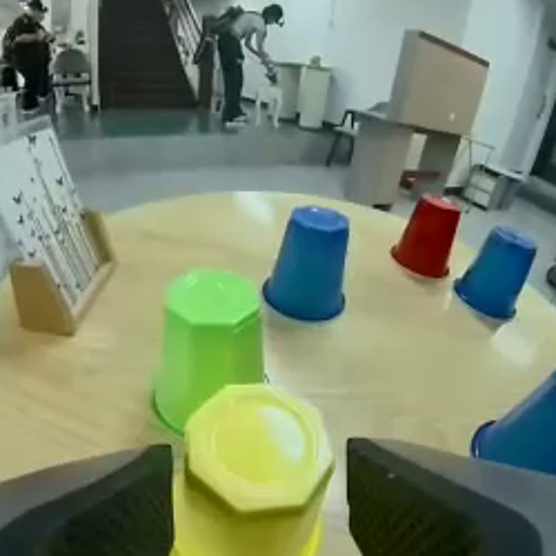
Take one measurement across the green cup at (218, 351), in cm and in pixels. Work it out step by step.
Actual size ≈ 4.8 cm
Opposite edges: (163, 351), (263, 351)
Size in pixels = 263 − 163 = 100 px
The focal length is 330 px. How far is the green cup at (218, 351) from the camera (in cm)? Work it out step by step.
Distance from the camera = focal length × actual size / size in pixels = 330 × 4.8 / 100 = 15.8 cm
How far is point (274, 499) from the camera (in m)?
0.08
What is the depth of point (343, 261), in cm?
25.7
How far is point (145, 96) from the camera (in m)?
3.95
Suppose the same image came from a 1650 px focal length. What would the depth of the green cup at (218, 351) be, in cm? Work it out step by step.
Distance from the camera = focal length × actual size / size in pixels = 1650 × 4.8 / 100 = 79.2 cm
